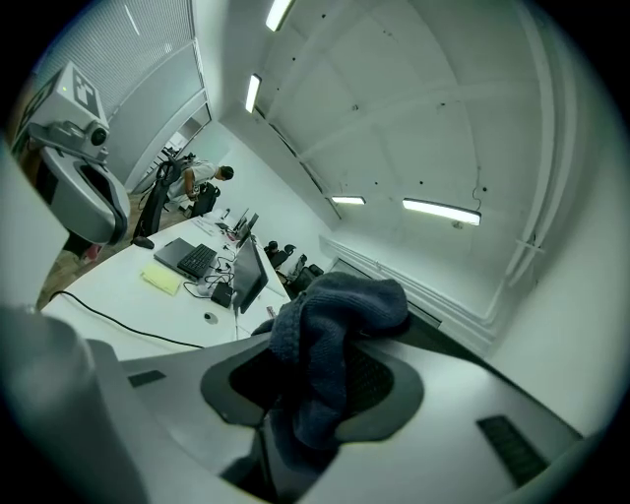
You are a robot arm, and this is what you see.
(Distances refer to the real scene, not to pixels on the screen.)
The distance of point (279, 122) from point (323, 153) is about 1.55 metres.
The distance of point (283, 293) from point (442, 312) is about 2.86 metres.
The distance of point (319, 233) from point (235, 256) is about 4.13 metres.
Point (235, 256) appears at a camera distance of 1.36 metres.
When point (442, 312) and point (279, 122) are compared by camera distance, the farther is point (279, 122).
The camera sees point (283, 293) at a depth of 1.46 metres.
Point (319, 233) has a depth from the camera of 5.29 metres.
